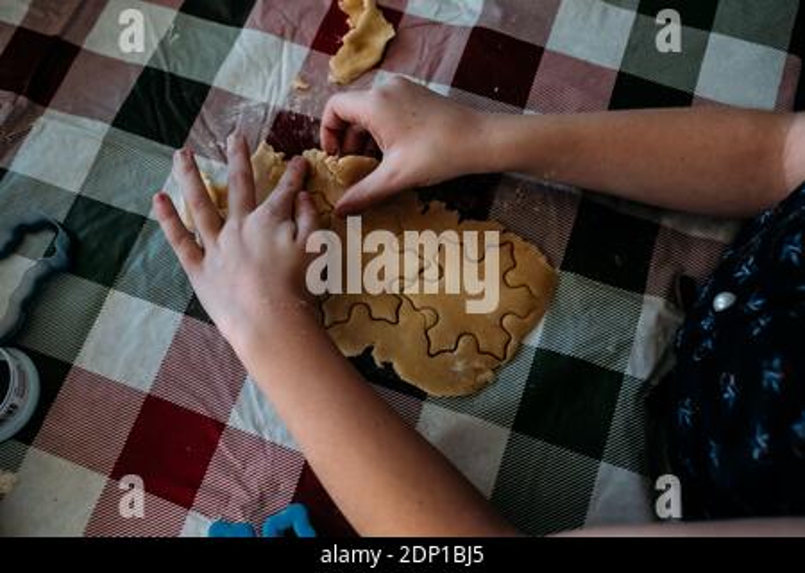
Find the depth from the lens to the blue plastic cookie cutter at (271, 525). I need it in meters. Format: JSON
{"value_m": 0.772}
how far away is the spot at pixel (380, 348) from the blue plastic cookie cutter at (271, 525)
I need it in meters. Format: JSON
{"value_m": 0.152}
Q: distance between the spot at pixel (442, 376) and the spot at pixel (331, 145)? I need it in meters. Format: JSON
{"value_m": 0.203}
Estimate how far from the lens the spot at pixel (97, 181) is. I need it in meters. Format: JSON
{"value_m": 0.889}
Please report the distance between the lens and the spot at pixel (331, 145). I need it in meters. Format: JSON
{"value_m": 0.873}
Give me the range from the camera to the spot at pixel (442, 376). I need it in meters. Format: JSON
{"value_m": 0.820}
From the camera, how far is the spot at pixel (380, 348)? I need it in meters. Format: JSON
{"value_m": 0.828}
